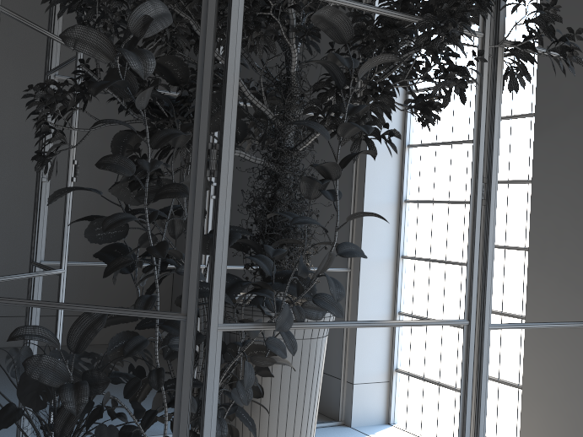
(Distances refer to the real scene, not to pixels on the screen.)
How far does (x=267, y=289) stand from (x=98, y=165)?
899 mm

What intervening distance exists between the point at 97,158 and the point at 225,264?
6024 mm

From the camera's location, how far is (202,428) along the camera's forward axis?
2342 millimetres

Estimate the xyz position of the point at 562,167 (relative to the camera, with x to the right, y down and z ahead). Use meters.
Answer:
(1.37, -0.26, 3.80)

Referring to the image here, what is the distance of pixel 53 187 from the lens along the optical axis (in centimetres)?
781

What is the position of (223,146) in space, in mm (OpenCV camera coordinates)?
(-215, -227, 2338)

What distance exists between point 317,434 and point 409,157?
2.13 metres

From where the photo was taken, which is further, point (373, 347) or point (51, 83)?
point (373, 347)

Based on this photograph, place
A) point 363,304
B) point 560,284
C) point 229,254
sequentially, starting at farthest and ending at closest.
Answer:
point 229,254 > point 363,304 > point 560,284

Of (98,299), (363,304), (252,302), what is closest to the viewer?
(252,302)

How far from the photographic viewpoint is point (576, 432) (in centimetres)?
367

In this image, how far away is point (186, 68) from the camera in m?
3.31

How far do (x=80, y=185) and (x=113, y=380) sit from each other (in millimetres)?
4990

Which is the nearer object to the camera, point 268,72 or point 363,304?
point 268,72

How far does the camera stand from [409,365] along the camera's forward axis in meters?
5.58

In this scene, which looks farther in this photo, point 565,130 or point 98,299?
point 98,299

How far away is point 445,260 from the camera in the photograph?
17.4ft

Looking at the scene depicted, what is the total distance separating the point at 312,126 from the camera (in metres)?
2.42

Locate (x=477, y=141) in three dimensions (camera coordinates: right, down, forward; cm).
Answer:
(72, -30, 292)

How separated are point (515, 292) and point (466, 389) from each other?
6.53ft

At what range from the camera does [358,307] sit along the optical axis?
554cm

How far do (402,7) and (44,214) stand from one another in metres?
2.39

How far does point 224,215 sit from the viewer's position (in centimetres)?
235
